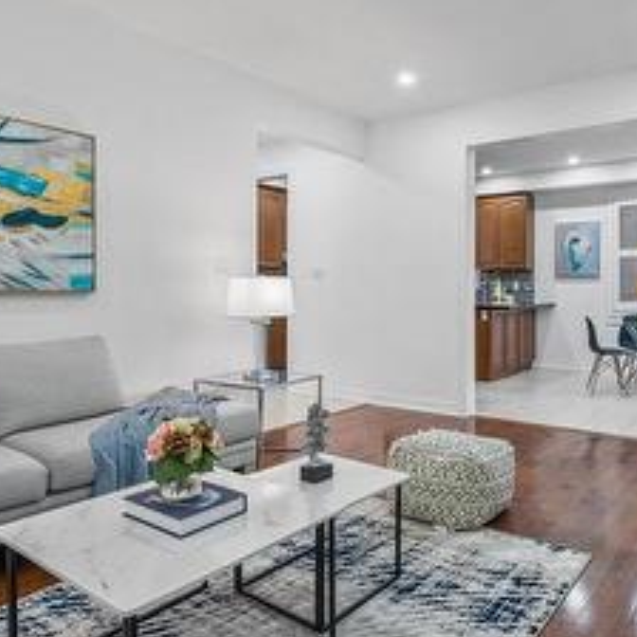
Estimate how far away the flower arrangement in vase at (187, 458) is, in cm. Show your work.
Edges: (180, 416), (180, 500)
Real size ≈ 25.0 cm
Size in pixels = 500 − 416 = 84 px
Focal length ≈ 600 px
Depth = focal length × real size / size in pixels = 600 × 25.0 / 84 = 178.6 cm
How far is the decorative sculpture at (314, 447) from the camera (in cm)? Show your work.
Edges: (316, 402), (316, 483)
Real size ≈ 29.9 cm
Size in pixels = 483 − 402 = 81 px
Depth = focal length × real size / size in pixels = 600 × 29.9 / 81 = 221.5 cm
